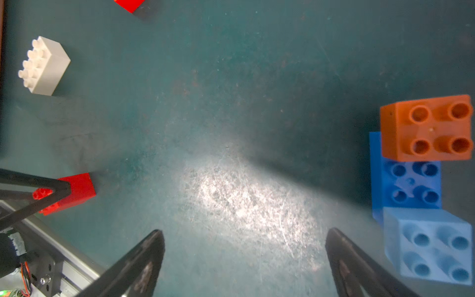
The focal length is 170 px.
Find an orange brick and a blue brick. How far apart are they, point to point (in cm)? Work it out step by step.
Orange brick: pixel (426, 129), depth ≈ 9.1 cm
Blue brick: pixel (408, 185), depth ≈ 11.0 cm
Offset in the image plane ≈ 3.4 cm
Depth offset = 11.0 − 9.1 = 1.9 cm
Distance = √(offset in the image plane² + depth offset²) = √(3.4² + 1.9²) = 3.9 cm
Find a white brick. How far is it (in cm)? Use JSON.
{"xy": [45, 67], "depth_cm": 22.0}
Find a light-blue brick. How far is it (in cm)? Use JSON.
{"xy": [431, 247], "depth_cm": 9.4}
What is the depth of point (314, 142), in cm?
14.5
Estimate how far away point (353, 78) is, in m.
0.13
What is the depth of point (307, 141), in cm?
14.7
